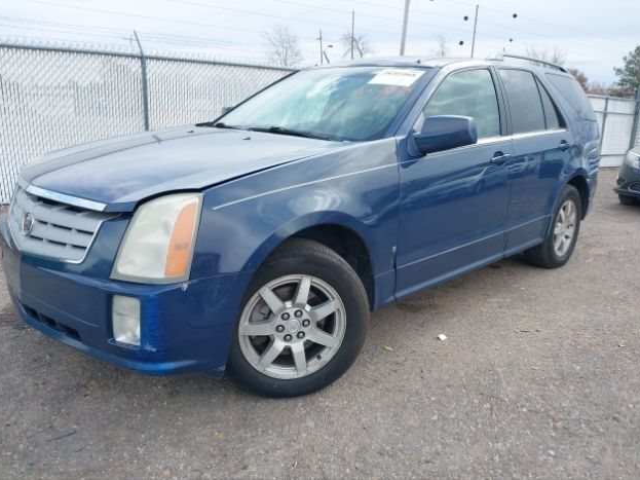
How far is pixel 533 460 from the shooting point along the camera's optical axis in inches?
92.8

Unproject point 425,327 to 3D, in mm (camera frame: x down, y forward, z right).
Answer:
(587, 3741, 712)

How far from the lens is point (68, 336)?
2505 millimetres

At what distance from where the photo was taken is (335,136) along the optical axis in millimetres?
3224

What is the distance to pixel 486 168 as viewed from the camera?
370cm

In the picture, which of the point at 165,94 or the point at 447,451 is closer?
the point at 447,451

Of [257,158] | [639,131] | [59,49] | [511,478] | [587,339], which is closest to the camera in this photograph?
[511,478]

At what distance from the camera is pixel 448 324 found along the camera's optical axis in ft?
12.5

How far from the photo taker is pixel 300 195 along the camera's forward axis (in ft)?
8.58

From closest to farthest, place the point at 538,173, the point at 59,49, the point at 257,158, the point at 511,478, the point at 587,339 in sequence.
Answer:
the point at 511,478, the point at 257,158, the point at 587,339, the point at 538,173, the point at 59,49

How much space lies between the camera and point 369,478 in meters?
2.24

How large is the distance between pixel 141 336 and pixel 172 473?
1.85ft

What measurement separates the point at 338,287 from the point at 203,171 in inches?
34.2

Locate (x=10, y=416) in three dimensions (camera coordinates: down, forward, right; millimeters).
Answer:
(820, 2589, -1435)

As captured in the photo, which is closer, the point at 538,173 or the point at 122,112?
the point at 538,173

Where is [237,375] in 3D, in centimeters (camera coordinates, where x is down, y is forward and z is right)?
(64, 264, -39)

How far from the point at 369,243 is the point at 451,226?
0.80 meters

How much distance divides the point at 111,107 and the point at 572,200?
574 cm

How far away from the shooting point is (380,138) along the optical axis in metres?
3.11

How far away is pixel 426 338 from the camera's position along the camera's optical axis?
11.7 ft

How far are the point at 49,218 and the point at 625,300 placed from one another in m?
4.10

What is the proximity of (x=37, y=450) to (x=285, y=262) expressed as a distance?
1318mm

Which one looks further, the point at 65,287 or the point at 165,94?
the point at 165,94
